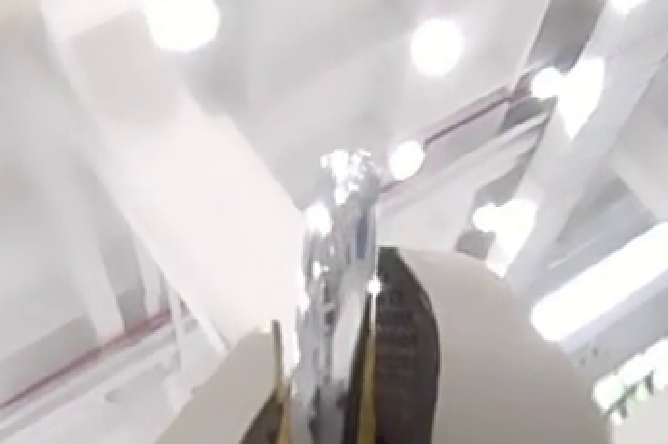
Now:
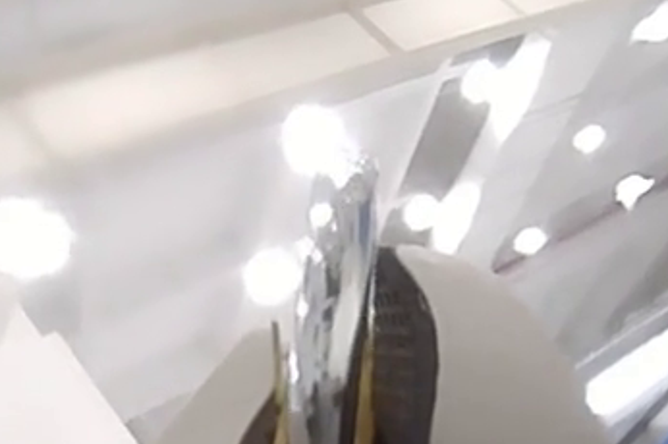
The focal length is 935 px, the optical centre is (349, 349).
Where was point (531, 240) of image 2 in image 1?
out of view
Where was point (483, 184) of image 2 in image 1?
out of view
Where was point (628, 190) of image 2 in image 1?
out of view
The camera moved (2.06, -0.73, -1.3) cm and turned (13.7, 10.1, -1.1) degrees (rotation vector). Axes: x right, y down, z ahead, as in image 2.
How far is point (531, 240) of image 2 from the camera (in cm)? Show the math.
Match in image 1: out of view, so can't triangulate
Estimated depth ≈ 736.4 cm
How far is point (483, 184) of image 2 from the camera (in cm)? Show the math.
Match in image 1: out of view, so can't triangulate
Estimated depth ≈ 638.0 cm
